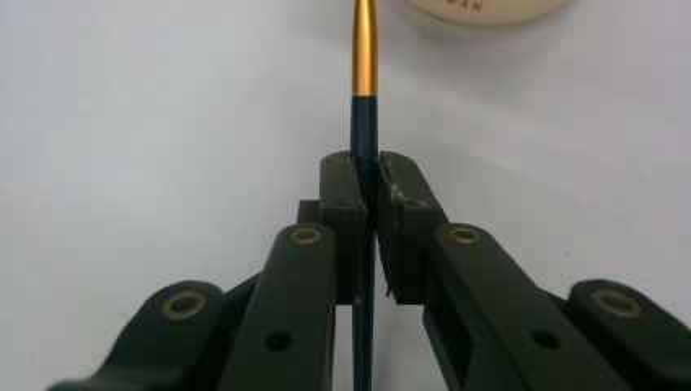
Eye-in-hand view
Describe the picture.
A black gripper holds a slim, dark blue-green handle with a gold metal section, like a paintbrush, above a pale surface, with part of a cream-coloured object with lettering at the top edge.

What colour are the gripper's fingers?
The gripper's fingers are black.

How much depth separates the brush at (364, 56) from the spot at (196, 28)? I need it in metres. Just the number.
0.060

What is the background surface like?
It is a plain, pale white or light grey surface.

